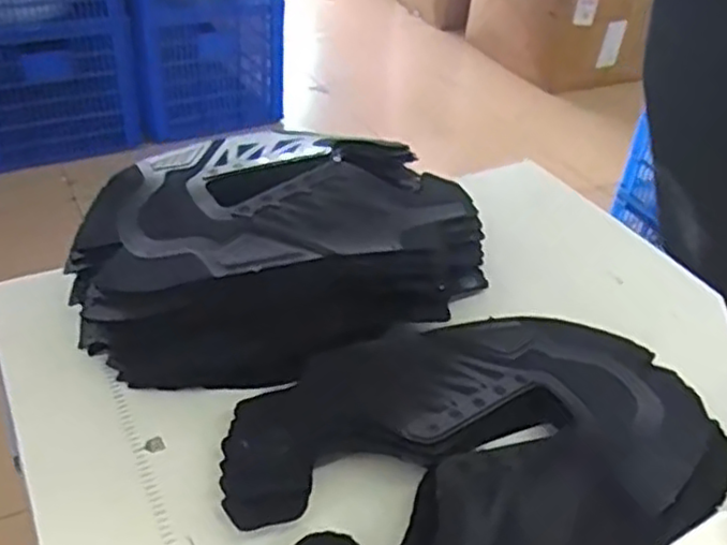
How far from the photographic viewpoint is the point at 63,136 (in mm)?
2392

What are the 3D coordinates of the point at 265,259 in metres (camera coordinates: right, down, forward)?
(-0.066, -0.009, 0.495)

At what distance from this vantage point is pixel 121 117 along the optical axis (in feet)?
8.164

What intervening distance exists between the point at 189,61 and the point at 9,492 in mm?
1587

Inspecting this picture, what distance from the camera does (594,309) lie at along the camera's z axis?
0.770 metres

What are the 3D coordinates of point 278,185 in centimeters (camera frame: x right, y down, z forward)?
(-6.4, -6.5, 55.2)

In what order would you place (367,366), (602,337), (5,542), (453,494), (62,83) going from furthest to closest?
(62,83) > (5,542) > (602,337) > (367,366) > (453,494)

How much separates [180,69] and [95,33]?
12.65 inches

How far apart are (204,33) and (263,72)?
13.40 inches

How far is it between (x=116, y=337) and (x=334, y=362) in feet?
0.496

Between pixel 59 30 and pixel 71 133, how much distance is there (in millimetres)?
341

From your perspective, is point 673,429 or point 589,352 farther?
point 589,352

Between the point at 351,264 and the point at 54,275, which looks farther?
the point at 54,275

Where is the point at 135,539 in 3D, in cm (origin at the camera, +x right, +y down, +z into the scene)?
(-13.5, 15.8, 43.6)

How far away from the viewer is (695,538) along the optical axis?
1.317ft

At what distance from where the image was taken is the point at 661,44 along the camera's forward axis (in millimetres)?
111

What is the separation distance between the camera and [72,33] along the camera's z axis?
2.209 meters

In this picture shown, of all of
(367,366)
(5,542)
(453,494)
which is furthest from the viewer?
(5,542)

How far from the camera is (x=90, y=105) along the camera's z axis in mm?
2325

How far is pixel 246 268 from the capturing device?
486mm

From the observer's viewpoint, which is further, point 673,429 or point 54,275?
point 54,275

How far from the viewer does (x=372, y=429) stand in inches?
17.84

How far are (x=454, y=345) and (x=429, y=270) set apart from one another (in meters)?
0.063
